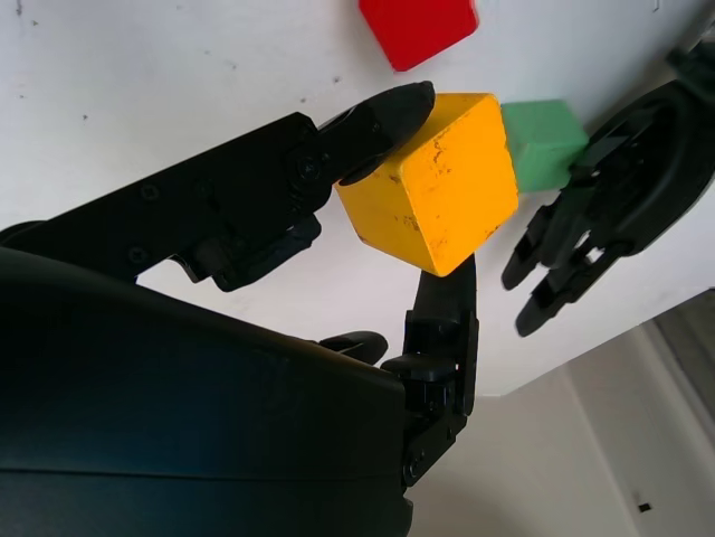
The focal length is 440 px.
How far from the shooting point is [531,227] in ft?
1.107

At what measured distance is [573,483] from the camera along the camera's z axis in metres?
1.248

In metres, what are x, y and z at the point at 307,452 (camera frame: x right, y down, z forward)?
(-0.010, 0.030, 0.072)

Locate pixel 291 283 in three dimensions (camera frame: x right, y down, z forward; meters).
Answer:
(-0.082, 0.015, 0.473)

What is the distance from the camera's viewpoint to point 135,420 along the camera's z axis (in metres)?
0.053

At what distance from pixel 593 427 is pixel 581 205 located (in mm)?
1499

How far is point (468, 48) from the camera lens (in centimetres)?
27.6

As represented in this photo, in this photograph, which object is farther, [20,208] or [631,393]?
[631,393]

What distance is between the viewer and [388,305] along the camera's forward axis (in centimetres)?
54.6

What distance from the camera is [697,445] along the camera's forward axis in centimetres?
188.6

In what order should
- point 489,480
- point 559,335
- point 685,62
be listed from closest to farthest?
point 685,62 → point 559,335 → point 489,480

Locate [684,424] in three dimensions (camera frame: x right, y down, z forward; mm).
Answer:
(1398, 681, 1918)

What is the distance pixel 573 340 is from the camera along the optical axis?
2.406ft

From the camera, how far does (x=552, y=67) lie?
0.293m

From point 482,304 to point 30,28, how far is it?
0.507 metres

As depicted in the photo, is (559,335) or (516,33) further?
(559,335)

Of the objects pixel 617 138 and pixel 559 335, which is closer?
pixel 617 138

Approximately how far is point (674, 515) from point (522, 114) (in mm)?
1987

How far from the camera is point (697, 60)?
0.801 feet

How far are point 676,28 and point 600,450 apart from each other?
1.505m

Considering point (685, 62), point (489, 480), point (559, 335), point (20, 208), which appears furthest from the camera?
point (489, 480)

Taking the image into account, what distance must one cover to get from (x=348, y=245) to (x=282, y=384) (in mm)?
366

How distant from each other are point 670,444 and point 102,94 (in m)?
2.278
